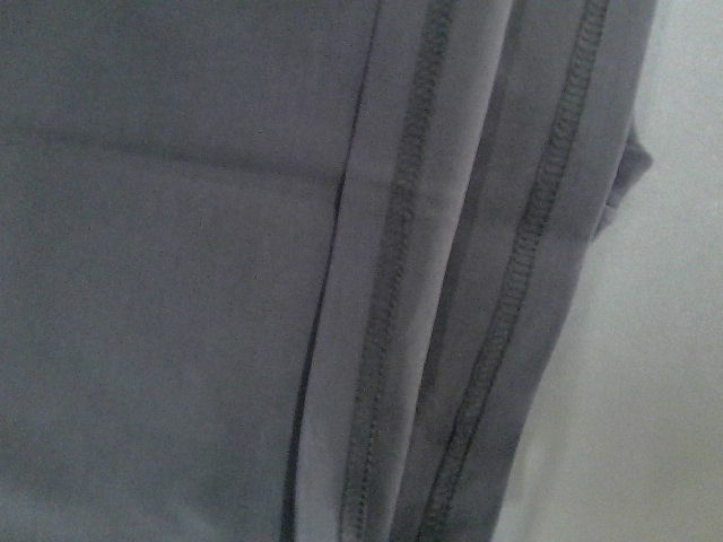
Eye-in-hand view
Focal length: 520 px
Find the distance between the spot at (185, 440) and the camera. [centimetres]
14.7 centimetres.

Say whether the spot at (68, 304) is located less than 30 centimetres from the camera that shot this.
Yes.

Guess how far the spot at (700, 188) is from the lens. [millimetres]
162 millimetres.

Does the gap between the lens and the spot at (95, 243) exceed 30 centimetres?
No.

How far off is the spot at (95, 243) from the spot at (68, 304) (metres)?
0.018 metres.

